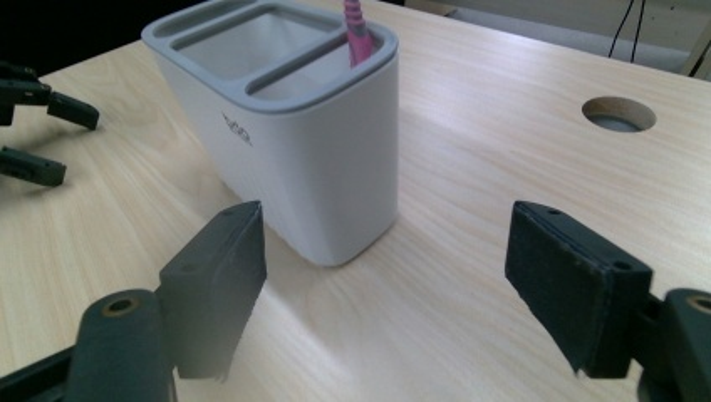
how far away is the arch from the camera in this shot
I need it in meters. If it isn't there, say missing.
missing

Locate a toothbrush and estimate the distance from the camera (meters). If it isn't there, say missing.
(358, 32), 0.162 m

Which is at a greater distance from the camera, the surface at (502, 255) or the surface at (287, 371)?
the surface at (502, 255)

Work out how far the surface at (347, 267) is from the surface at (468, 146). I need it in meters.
roughly 0.136 m

